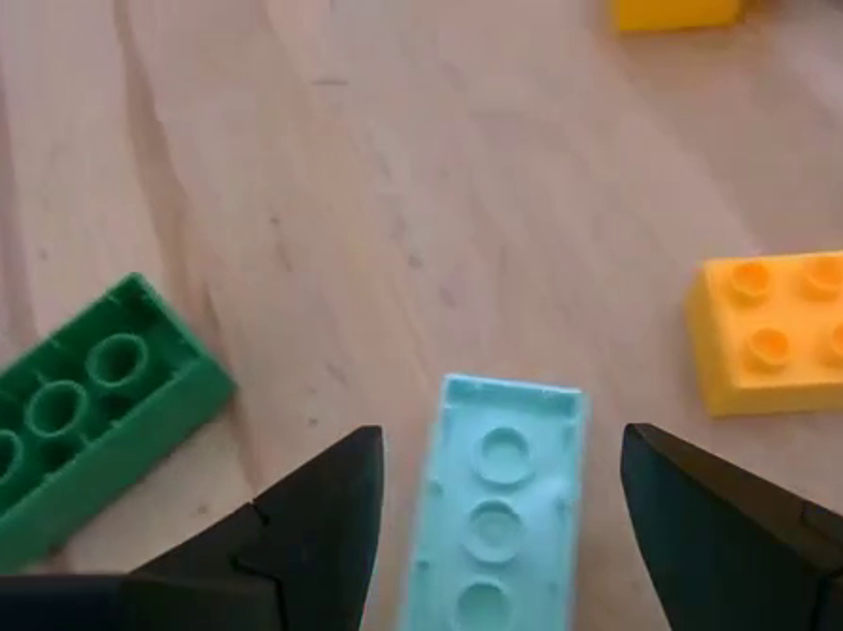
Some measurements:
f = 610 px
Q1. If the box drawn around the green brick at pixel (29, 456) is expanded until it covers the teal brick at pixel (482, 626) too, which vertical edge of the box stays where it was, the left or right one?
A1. left

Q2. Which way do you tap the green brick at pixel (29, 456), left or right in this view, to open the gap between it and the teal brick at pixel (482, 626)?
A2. left

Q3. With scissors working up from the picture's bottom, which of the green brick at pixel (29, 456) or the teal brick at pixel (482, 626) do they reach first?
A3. the teal brick

